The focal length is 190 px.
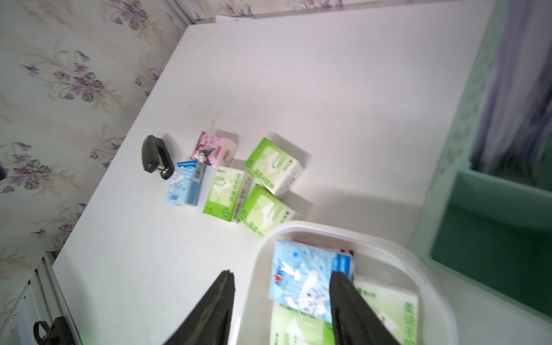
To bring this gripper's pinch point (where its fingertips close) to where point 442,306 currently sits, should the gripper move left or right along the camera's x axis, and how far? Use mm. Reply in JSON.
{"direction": "right", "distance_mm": 113}

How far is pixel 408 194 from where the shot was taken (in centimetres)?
21.4

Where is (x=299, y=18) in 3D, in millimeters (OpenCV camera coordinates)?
(45, -280, 379)

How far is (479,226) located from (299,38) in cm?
36.3

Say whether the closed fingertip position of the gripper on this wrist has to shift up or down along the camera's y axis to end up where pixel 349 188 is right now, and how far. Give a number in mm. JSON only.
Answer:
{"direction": "up", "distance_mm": 31}

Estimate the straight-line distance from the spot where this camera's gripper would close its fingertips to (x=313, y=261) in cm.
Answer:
9.2

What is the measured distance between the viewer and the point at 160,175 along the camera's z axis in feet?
1.291

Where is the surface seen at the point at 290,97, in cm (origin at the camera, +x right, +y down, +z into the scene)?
(2.4, -11.6, 32.6)

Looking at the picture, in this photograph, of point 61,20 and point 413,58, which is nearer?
point 413,58

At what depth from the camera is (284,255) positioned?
0.189m

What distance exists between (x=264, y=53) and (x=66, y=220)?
656 mm

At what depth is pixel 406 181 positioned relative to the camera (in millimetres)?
219

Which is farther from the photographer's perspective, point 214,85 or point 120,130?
point 120,130

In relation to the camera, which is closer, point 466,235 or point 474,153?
point 474,153

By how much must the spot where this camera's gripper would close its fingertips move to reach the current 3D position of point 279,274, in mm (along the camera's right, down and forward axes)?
(3, 42, 91)

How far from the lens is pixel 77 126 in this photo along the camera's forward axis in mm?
496

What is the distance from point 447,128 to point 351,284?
0.757 ft

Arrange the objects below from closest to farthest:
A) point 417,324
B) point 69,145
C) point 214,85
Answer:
point 417,324, point 214,85, point 69,145

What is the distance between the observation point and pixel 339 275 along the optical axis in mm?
89

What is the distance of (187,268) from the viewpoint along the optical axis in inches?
12.06

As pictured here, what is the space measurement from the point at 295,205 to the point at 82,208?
63.7 cm

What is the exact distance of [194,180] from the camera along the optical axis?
1.104 feet

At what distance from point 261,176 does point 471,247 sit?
0.740 ft

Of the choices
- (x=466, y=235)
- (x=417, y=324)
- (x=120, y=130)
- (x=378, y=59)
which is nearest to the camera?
(x=417, y=324)

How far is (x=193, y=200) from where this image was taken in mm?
335

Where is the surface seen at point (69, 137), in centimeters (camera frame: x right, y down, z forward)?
(-52.5, -7.9, 49.0)

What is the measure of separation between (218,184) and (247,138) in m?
0.093
